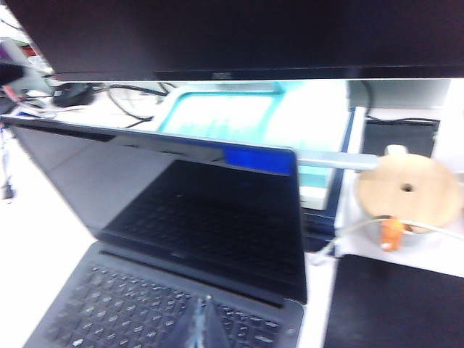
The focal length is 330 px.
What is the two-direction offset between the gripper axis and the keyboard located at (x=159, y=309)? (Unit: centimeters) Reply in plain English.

The alignment correction needed for the keyboard located at (x=159, y=309) in the gripper frame is 8.7 cm left and 26.5 cm down.

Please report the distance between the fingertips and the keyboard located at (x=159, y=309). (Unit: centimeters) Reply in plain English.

The keyboard located at (x=159, y=309) lies roughly 33.7 cm from the fingertips.

